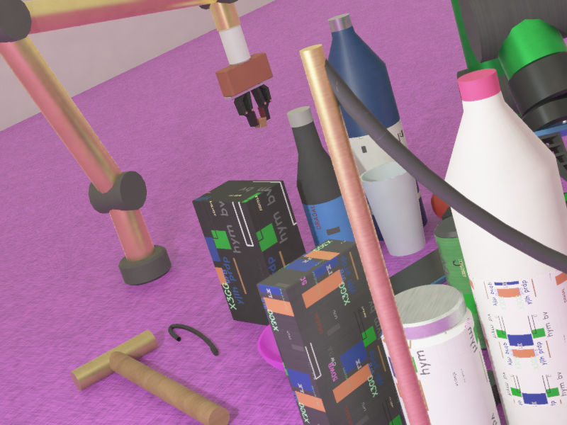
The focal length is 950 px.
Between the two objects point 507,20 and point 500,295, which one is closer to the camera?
point 500,295

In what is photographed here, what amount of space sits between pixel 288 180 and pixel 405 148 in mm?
1194

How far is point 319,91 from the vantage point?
52.9 centimetres

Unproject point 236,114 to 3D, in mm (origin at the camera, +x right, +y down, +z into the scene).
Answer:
(-122, -254, 2450)

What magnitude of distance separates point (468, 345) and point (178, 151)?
1.554m

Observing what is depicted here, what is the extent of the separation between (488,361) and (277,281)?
10.79 inches

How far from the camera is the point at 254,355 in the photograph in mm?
1107

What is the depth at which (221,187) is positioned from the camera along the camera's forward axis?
46.69 inches

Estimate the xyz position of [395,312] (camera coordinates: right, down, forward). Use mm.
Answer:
(68, 61, 574)

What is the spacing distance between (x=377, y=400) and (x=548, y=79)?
36.4 cm

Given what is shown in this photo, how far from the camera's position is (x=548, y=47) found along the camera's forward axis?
3.126 feet

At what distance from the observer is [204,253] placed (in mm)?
1497

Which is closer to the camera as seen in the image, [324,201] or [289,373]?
[289,373]

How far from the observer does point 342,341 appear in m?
0.810

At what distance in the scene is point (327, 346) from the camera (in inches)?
31.45

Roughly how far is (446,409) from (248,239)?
1.354ft

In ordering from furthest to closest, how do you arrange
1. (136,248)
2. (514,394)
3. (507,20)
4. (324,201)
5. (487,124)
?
1. (136,248)
2. (324,201)
3. (507,20)
4. (514,394)
5. (487,124)

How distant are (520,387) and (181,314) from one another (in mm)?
616

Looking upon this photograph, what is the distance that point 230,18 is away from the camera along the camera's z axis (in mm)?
1698

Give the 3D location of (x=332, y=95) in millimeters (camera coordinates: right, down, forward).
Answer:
(27, -66, 531)

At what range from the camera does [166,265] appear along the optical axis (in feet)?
4.788

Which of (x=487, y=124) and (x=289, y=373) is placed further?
(x=289, y=373)

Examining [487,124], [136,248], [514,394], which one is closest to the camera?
[487,124]
